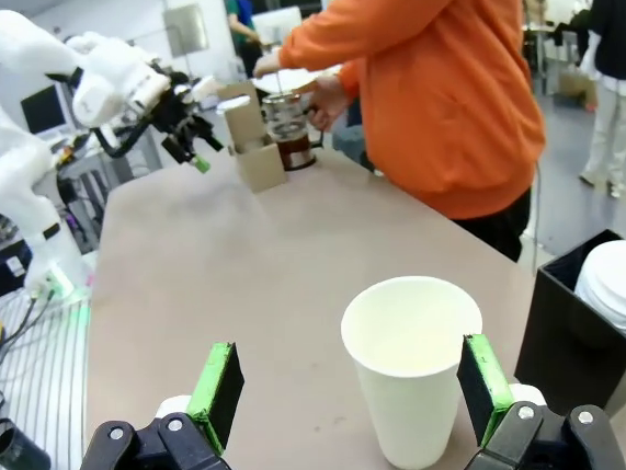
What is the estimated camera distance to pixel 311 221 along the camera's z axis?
70.3 cm

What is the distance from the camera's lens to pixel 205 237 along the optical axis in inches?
28.82

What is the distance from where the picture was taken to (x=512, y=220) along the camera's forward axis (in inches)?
26.72

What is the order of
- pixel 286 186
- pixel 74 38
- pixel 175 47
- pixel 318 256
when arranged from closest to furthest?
pixel 318 256, pixel 286 186, pixel 74 38, pixel 175 47

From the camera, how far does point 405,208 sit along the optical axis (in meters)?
0.679

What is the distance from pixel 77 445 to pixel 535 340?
0.699 m

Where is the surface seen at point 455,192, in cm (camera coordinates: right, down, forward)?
(24.4, -7.5, 65.6)

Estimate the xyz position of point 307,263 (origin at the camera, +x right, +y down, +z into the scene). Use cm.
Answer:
(-0.8, 4.3, 59.9)

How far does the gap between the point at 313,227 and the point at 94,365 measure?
1.364 feet

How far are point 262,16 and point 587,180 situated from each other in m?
4.208

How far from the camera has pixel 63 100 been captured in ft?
8.441

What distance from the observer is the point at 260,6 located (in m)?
5.873

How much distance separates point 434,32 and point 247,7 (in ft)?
14.289

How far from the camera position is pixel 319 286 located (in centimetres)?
54.9

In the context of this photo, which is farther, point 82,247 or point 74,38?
point 82,247

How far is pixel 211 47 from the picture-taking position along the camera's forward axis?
6.023 meters

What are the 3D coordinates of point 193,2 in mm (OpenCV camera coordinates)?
(-1979, -3815, 5598)

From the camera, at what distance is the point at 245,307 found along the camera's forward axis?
541 mm

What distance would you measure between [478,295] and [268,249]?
0.342 metres

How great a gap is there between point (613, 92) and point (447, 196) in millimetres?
2228

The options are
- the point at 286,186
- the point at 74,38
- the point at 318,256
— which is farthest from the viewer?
the point at 74,38

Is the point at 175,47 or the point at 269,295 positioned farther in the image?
the point at 175,47
